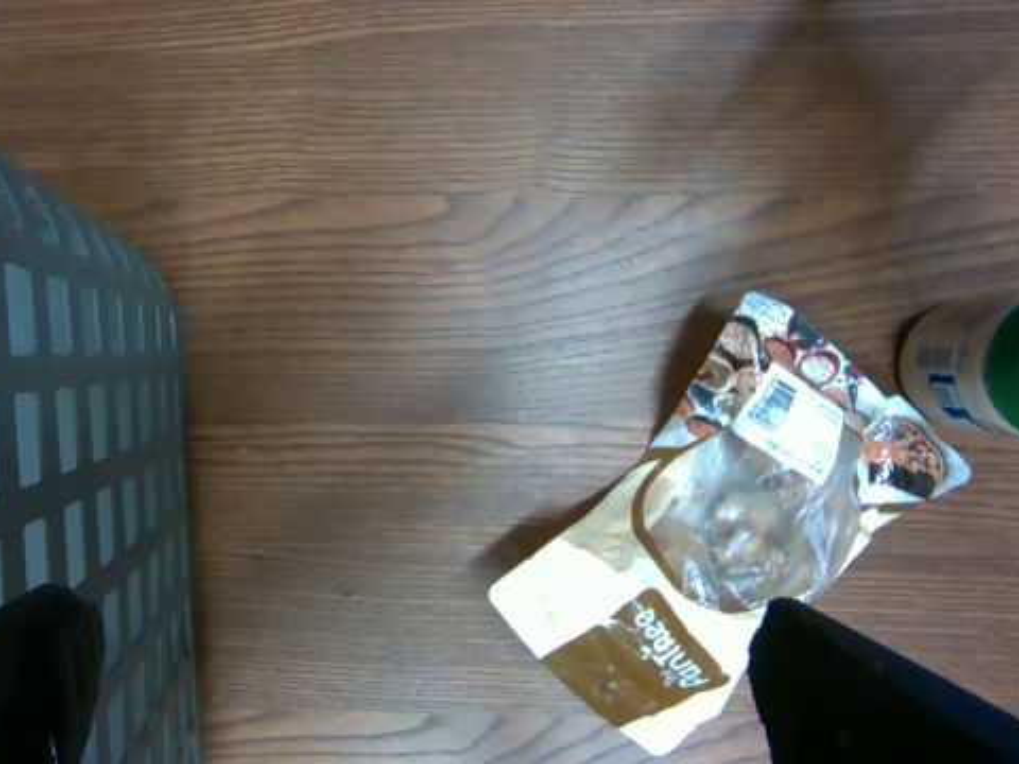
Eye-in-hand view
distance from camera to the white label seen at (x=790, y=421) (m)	0.318
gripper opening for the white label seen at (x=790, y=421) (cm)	4.8
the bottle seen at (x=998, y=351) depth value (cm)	29.2
